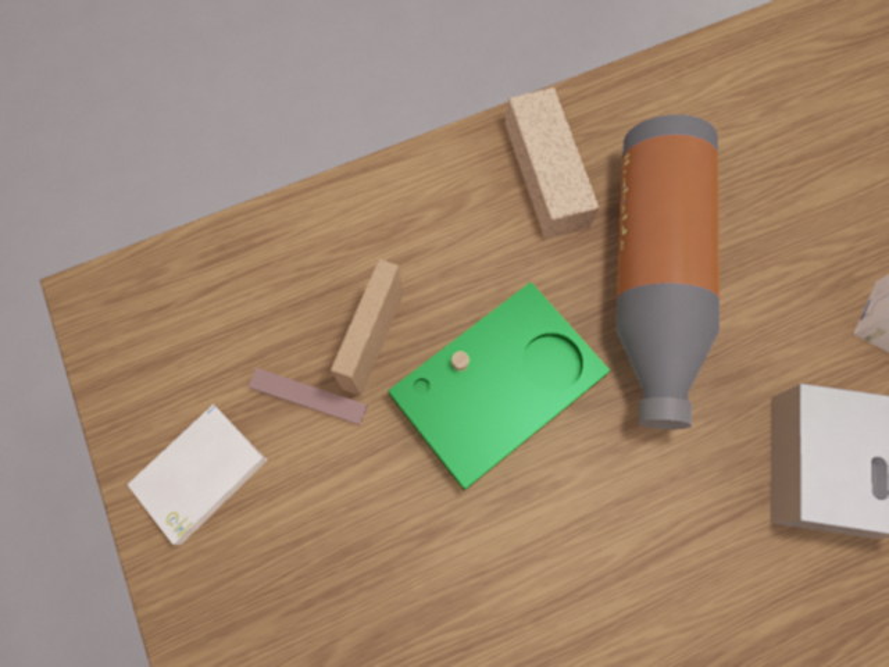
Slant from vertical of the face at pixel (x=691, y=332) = 62°
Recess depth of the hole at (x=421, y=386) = 6 mm
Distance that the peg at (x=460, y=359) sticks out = 9 mm
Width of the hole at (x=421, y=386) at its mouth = 10 mm
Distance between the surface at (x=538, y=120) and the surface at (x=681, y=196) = 113 mm
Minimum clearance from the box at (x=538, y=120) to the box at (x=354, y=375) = 105 mm
